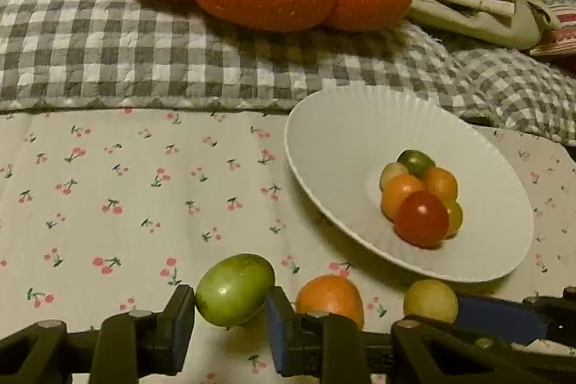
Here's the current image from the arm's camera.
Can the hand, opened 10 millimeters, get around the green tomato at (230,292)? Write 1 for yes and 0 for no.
0
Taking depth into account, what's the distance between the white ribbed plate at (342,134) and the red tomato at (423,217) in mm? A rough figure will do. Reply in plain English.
A string stretched from the white ribbed plate at (342,134) to the red tomato at (423,217) would measure 113 millimeters.
